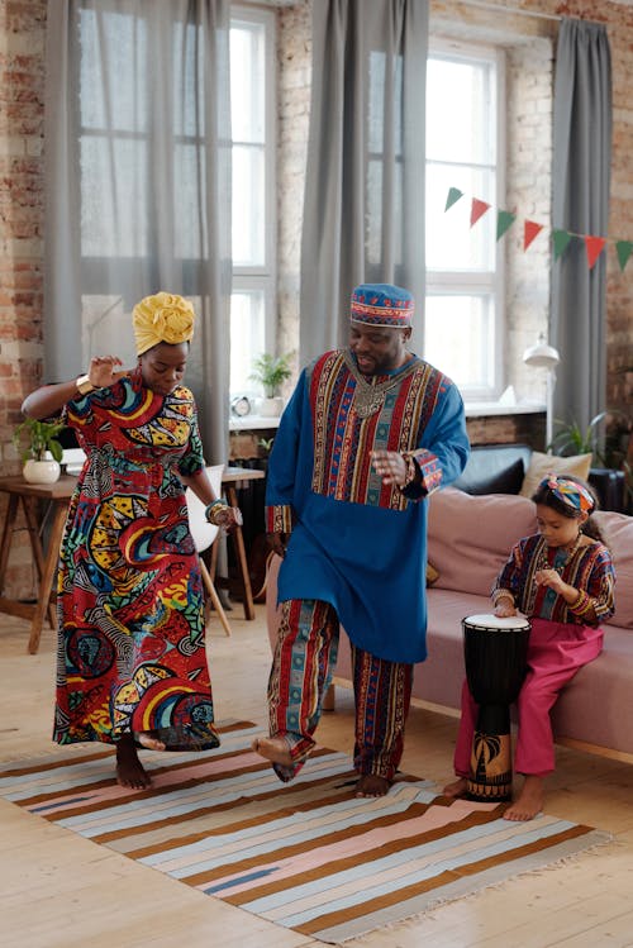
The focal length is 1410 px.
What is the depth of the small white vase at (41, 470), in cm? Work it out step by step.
Edge pixels: (22, 471), (60, 471)
Physical size: about 16.4 cm
Apparent size = 60 - 22 = 38 px
Depth = focal length * physical size / apparent size = 1410 * 16.4 / 38 = 608.5 cm
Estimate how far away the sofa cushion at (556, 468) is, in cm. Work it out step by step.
Edge pixels: (524, 475), (588, 476)
Physical size: about 32.8 cm
Apparent size = sqrt((588 - 524)^2 + (476 - 475)^2) = 64 px
Depth = focal length * physical size / apparent size = 1410 * 32.8 / 64 = 722.6 cm
